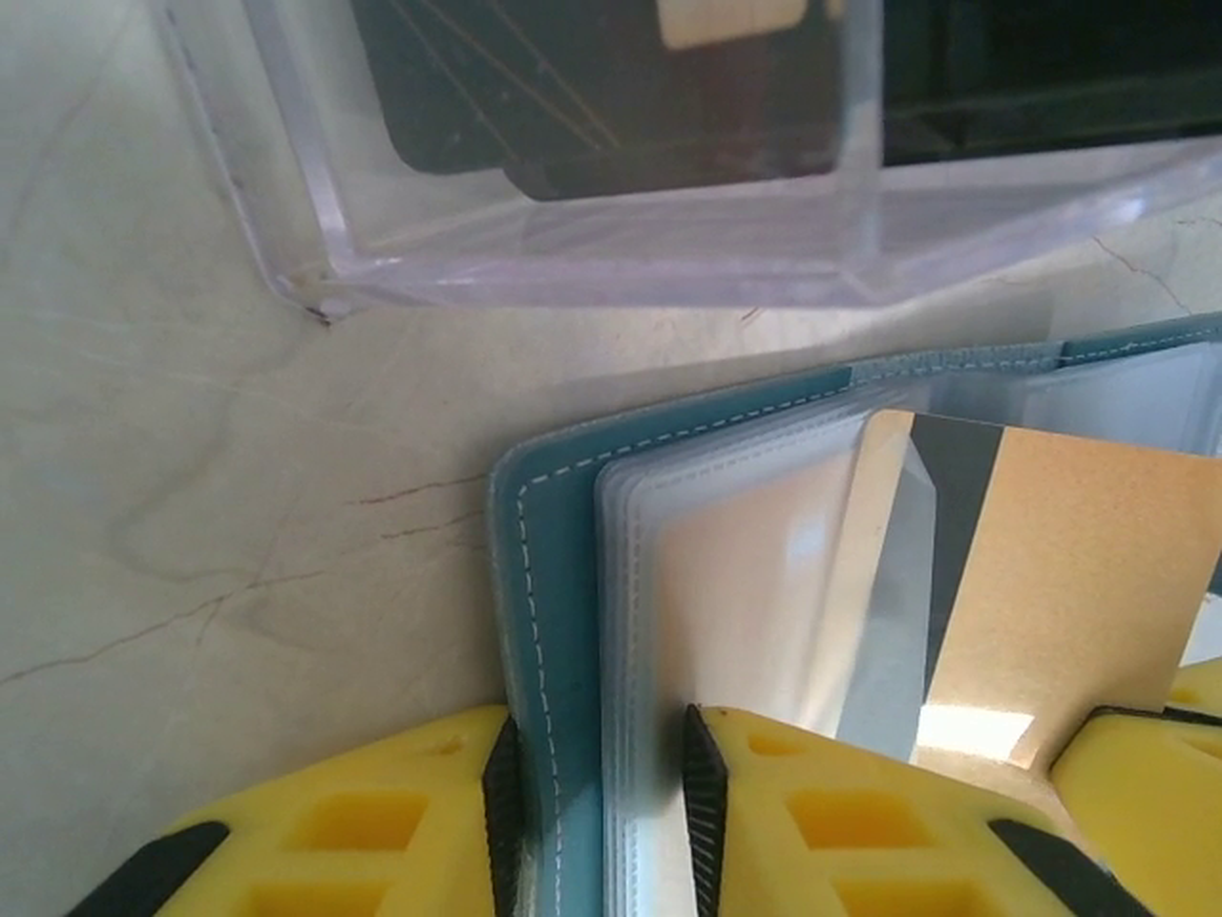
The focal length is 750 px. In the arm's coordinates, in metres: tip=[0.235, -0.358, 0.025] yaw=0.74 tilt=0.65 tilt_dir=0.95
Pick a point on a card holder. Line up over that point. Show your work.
Card holder: pixel (543, 574)
Spot straight below the gripper: (606, 744)
Offset right in the picture: about -0.008 m
Offset up in the picture: about 0.027 m
Picture right, in the arm's axes = (cos(yaw), sin(yaw)) = (cos(0.74), sin(0.74)) = (0.738, 0.674)
Picture up, in the arm's axes = (-sin(yaw), cos(yaw)) = (-0.674, 0.738)
Move = offset right * picture right + offset up * picture up = -0.008 * (0.738, 0.674) + 0.027 * (-0.674, 0.738) = (-0.024, 0.015) m
New position = tip + move = (0.235, -0.358) + (-0.024, 0.015) = (0.211, -0.343) m
Length of the move = sqrt((-0.024)^2 + 0.015^2) = 0.028 m
Lined up before moving (within 0.02 m)? 0.028 >= 0.02, so no
